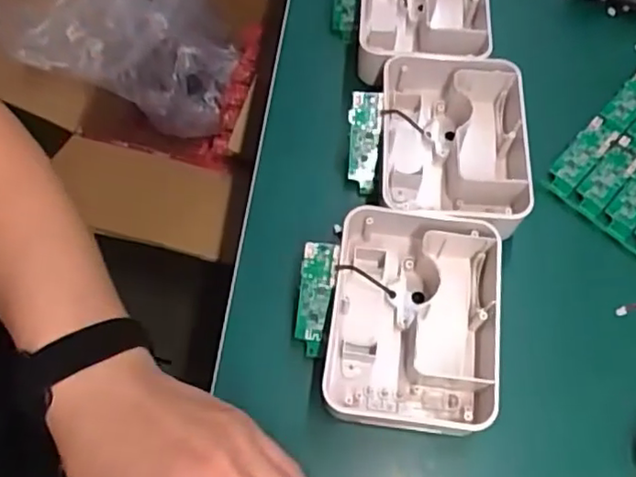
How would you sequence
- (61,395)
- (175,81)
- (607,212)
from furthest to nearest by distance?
(175,81), (607,212), (61,395)

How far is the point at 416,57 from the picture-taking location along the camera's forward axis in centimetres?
43.9

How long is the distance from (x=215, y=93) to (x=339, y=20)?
0.60 m

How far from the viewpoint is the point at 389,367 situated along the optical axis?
0.39 metres

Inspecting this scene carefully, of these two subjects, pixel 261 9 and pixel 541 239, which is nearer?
pixel 541 239

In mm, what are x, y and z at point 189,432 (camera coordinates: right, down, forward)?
(-62, 94, 304)

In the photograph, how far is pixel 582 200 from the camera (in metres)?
0.43

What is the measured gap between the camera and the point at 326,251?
1.252ft

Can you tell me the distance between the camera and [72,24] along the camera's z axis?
2.661 ft

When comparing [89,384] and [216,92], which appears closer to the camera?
[89,384]

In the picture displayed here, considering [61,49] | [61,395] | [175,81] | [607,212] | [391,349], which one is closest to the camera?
[61,395]

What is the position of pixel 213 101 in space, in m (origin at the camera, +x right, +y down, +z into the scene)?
(-0.178, -0.234, 1.046)

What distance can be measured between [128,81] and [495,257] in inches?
27.09

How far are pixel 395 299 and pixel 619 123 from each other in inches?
9.09

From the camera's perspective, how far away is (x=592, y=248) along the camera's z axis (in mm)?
424

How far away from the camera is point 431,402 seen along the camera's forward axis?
1.228 ft

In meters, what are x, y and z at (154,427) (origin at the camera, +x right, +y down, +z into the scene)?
(-0.079, 0.091, 0.304)

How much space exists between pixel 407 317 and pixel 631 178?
20.2cm

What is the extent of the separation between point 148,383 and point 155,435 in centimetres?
3.2

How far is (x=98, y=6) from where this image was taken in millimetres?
893

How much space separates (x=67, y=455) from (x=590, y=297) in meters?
0.33

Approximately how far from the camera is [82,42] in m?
0.81

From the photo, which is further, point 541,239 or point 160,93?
point 160,93
